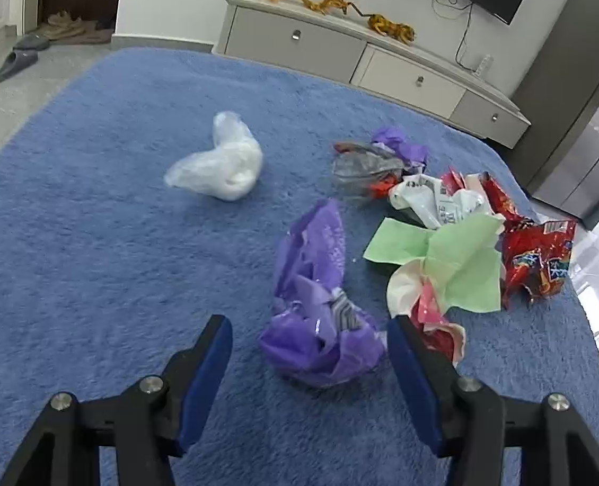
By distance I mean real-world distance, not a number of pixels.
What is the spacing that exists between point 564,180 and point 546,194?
6.28 inches

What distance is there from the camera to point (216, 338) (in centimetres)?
10.1

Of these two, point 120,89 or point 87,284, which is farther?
point 120,89

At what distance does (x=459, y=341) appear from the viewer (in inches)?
6.25

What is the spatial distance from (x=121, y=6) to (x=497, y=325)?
1.92 metres

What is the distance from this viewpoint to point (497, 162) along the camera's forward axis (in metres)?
0.42

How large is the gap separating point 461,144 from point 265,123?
0.950 feet

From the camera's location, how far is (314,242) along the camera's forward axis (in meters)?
0.16

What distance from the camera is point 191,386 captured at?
7.7 centimetres

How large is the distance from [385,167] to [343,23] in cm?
134.4

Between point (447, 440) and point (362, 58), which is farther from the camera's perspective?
point (362, 58)

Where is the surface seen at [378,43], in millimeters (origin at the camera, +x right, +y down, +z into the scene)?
(349, -895, 1228)

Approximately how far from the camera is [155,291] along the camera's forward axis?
156 millimetres

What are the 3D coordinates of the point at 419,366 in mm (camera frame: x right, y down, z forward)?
(35, 37, 87)

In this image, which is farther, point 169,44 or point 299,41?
point 169,44

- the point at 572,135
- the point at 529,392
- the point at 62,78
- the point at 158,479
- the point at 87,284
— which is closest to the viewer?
the point at 158,479

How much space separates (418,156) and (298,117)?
12.6cm

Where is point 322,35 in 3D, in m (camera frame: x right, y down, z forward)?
(0.092, -0.890, 1.188)

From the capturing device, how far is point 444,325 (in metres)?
0.15

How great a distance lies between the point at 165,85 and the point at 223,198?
0.18 meters

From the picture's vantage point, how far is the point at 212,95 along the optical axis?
0.967 ft

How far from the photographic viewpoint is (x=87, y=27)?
4.617 feet

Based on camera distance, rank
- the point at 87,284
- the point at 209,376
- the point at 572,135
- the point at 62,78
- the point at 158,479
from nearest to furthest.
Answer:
1. the point at 158,479
2. the point at 209,376
3. the point at 87,284
4. the point at 62,78
5. the point at 572,135
